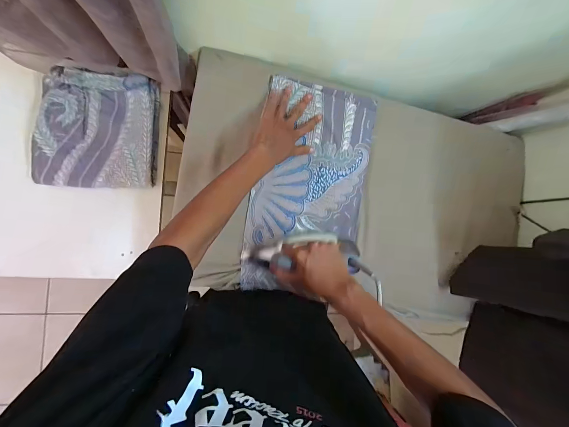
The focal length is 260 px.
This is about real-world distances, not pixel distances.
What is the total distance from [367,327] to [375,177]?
0.469m

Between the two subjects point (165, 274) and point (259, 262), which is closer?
point (165, 274)

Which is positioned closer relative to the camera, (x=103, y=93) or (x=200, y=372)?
(x=200, y=372)

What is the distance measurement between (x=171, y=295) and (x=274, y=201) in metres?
0.296

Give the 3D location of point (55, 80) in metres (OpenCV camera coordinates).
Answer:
(-0.488, -0.285, 0.553)

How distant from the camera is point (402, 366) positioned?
35.6 cm

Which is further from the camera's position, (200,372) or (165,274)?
(165,274)

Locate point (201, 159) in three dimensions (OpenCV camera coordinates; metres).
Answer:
(-0.165, -0.106, 0.515)

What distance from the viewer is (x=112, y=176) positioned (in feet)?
1.887

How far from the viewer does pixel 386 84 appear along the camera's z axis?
0.716 m

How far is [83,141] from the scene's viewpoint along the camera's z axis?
22.54 inches

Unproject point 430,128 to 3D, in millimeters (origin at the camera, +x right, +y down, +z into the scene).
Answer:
(353, -207, 628)

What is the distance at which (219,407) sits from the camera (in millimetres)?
226

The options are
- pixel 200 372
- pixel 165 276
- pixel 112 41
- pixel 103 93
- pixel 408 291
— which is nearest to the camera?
pixel 200 372

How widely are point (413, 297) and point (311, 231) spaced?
1.108 ft

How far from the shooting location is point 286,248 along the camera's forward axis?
1.449ft

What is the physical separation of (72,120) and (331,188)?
58.3 centimetres

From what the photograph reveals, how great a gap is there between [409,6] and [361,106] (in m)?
0.313

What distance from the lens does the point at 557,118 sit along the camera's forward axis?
1.760ft

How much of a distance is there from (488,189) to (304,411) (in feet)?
2.083

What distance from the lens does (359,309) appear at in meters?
0.394

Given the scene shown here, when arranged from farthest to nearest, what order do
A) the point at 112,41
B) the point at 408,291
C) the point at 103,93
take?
the point at 408,291, the point at 103,93, the point at 112,41

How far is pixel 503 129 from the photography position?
24.48 inches
